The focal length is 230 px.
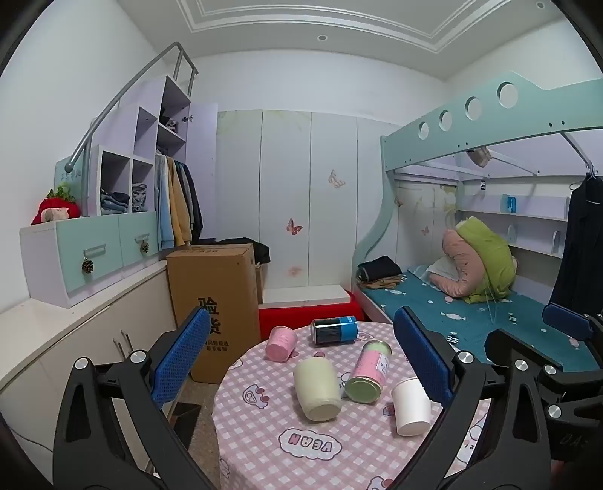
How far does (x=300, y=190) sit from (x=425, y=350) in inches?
69.81

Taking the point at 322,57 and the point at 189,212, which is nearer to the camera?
the point at 189,212

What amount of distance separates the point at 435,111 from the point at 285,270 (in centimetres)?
158.7

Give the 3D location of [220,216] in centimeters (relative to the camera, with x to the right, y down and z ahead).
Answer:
(-63.9, -20.7, 173.4)

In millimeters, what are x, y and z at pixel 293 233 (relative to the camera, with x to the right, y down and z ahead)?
(-66, -74, 1830)

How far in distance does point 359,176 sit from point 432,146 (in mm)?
757

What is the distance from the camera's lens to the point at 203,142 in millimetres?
1553

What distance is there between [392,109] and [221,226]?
186.3 centimetres

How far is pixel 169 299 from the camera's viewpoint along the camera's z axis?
3.495 feet

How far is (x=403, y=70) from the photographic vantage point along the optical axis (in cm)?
175.2

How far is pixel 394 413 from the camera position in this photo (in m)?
0.30

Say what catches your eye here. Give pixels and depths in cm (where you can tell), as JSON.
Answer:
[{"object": "pink checked cloth", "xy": [264, 464]}, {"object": "pink cup", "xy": [281, 343], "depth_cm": 47.7}, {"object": "cream cup", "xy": [317, 388], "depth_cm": 31.5}, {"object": "cardboard box", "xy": [217, 302], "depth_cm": 109.9}, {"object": "white paper cup", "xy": [412, 406], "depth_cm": 25.7}, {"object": "red stool", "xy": [302, 317], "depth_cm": 151.4}]

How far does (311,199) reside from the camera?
1.81 metres

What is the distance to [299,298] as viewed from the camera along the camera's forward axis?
64.55 inches

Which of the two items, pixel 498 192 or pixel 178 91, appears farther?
pixel 498 192

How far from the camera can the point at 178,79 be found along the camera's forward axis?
148.3cm

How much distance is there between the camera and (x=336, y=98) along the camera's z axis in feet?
5.66

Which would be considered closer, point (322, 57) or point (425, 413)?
point (425, 413)
